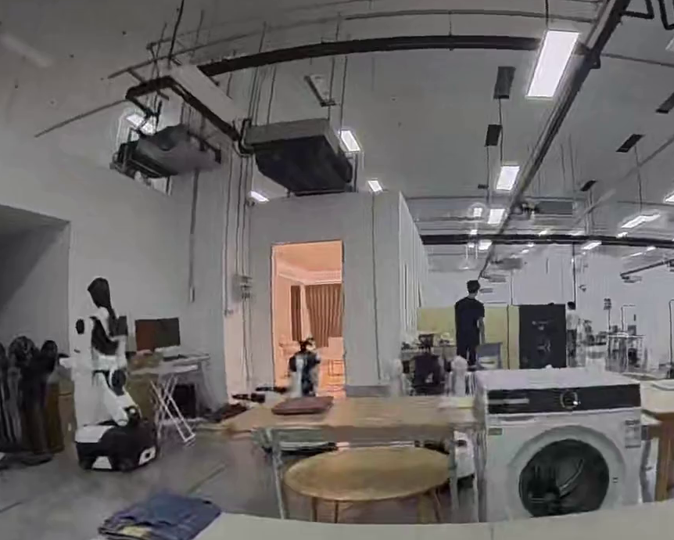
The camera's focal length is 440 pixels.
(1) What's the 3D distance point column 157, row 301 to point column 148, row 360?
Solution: It comes to 3.4 ft.
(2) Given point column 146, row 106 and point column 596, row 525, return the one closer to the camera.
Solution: Looks like point column 596, row 525.
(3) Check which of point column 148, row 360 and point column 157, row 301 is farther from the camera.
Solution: The more distant is point column 157, row 301.
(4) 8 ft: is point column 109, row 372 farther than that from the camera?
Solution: Yes.
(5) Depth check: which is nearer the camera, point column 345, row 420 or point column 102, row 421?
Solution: That's point column 345, row 420.
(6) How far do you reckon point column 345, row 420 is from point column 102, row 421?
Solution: Close to 9.8 ft.
